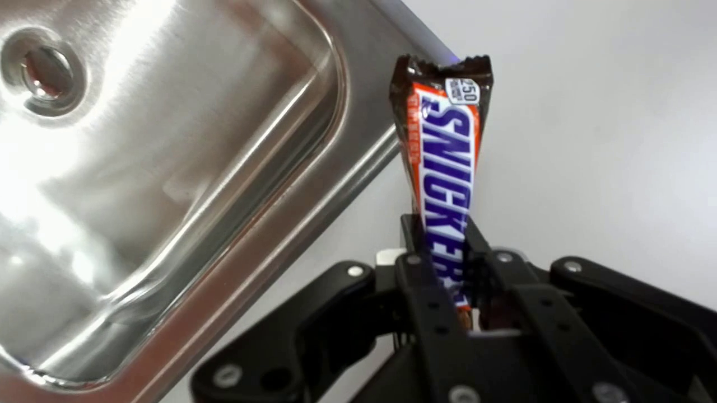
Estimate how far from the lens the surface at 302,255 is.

approximately 9.9 inches

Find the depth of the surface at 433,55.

approximately 8.1 inches

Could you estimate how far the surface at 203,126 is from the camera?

approximately 13.0 inches

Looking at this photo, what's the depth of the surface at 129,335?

approximately 11.9 inches

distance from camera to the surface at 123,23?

approximately 12.4 inches

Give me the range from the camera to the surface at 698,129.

approximately 8.3 inches

